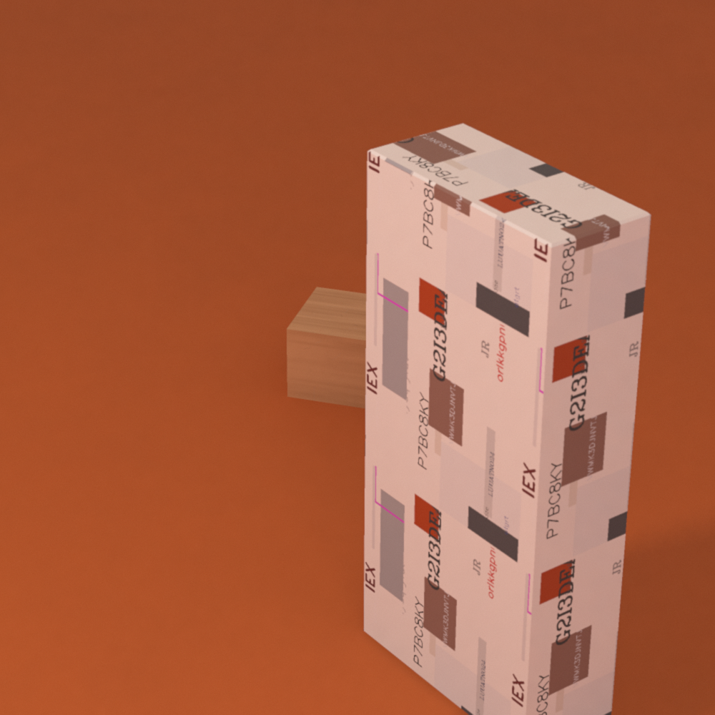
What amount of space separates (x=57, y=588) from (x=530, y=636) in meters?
0.198

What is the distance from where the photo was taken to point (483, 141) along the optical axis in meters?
0.653

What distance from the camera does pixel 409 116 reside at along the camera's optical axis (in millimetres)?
1174

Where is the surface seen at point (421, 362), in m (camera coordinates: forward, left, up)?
(0.656, -0.020, -0.001)

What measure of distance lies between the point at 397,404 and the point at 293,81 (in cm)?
57.7

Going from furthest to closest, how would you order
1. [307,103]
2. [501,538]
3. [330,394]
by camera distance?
[307,103] → [330,394] → [501,538]

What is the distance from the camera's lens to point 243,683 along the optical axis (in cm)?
70.9

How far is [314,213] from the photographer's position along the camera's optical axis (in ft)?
3.461

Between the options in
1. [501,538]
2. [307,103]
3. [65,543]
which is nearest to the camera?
[501,538]

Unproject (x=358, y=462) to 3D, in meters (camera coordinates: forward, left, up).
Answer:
(0.838, 0.000, -0.043)

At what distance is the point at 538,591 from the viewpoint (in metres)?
0.644

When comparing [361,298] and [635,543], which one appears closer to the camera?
[635,543]

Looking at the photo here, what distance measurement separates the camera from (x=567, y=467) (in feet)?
2.062

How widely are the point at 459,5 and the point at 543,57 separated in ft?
0.357

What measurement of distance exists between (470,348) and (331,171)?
0.484 metres

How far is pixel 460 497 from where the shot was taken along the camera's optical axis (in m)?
0.660

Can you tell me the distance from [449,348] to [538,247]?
6.3cm

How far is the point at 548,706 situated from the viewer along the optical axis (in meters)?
0.670

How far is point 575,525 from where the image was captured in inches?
25.28

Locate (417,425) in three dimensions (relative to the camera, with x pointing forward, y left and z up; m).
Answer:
(0.669, -0.019, -0.022)

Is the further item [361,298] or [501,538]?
[361,298]

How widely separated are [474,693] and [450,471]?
3.17 inches
